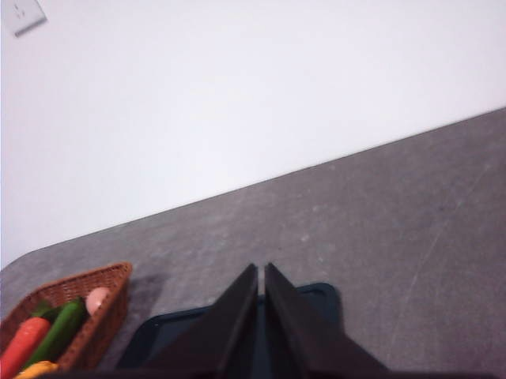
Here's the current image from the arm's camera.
Q: For the tool to point directly at the basket @ (84, 351), does it move up or down in the camera picture? Return JSON.
A: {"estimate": "down"}
Q: Which way is the basket @ (84, 351) from the gripper, left or right? Return JSON.
A: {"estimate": "left"}
Q: Forward distance along the gripper's axis, fingertips to the basket @ (84, 351)? (in cm) No need to be exact. Return JSON.
A: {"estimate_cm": 21}
